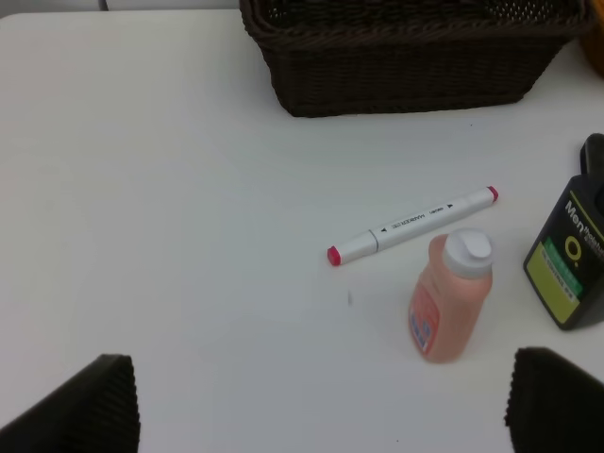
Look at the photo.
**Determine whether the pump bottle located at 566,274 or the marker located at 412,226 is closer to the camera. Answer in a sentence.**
From the camera's viewpoint, the closer of the pump bottle located at 566,274 and the marker located at 412,226 is the pump bottle.

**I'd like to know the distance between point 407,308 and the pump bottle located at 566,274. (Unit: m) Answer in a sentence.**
A string stretched from point 407,308 to the pump bottle located at 566,274 would measure 0.106 m.

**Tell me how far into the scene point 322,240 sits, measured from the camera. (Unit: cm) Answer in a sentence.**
The estimated depth of point 322,240 from the camera is 43.9 cm.

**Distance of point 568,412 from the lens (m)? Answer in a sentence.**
Point 568,412 sits 0.094 m from the camera.

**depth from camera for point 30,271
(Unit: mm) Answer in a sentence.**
In this image, the depth of point 30,271 is roughly 409 mm.

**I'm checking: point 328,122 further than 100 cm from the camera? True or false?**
false

